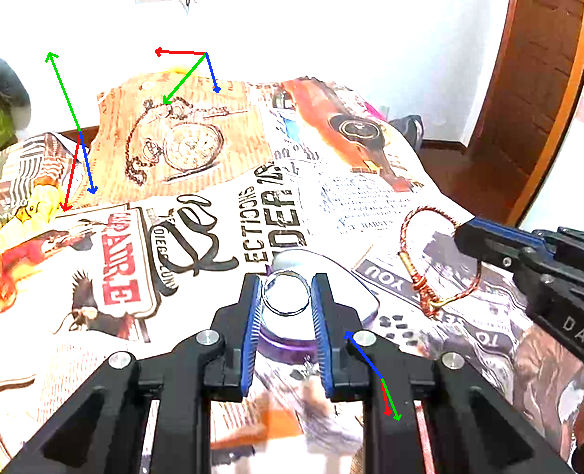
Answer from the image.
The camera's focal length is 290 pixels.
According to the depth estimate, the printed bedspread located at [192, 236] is 335 millimeters from the camera.
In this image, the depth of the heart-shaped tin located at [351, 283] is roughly 246 millimeters.
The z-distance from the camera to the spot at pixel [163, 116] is 551 millimeters.
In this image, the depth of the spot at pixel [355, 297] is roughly 237 millimeters.
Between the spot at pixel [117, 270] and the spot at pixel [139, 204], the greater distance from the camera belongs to the spot at pixel [139, 204].
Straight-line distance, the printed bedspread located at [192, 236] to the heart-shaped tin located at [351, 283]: 195 millimeters.
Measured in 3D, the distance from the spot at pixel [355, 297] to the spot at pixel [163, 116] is 551 millimeters.
